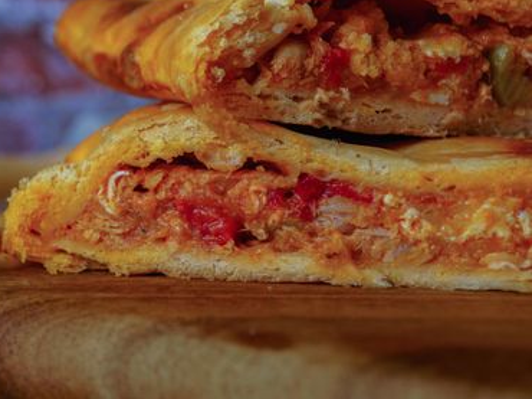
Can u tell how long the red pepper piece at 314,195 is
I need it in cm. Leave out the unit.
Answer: 2.4
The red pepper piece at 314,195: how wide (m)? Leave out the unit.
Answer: 0.010
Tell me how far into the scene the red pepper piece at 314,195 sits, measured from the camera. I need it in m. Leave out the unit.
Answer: 0.409
